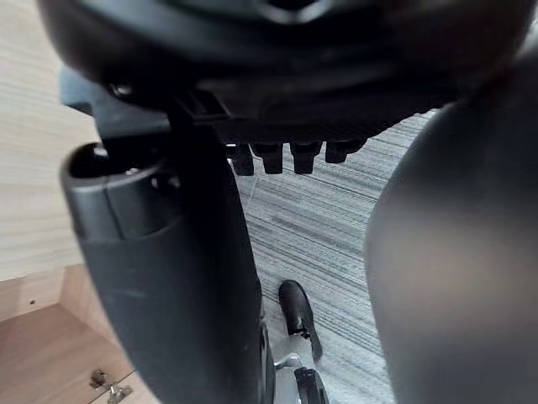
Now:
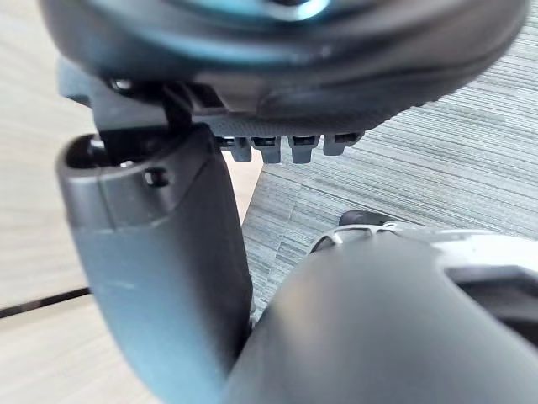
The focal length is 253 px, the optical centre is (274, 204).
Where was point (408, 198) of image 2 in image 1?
[360, 172]
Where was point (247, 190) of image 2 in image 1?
hidden
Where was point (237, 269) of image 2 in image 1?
on the gripper
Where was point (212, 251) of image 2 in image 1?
on the gripper
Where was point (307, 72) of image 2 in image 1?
on the gripper
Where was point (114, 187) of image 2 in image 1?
moved
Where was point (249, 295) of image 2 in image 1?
on the gripper
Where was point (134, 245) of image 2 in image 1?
moved
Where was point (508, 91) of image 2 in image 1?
hidden
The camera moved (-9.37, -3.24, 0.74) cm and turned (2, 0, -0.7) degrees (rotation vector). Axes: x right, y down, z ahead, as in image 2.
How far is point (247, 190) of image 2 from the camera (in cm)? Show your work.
Match in image 1: hidden, so can't triangulate
Estimated depth: about 63.2 cm
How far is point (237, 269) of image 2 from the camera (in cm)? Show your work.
Match in image 1: it moves with the camera, so can't triangulate
Estimated depth: about 6.8 cm
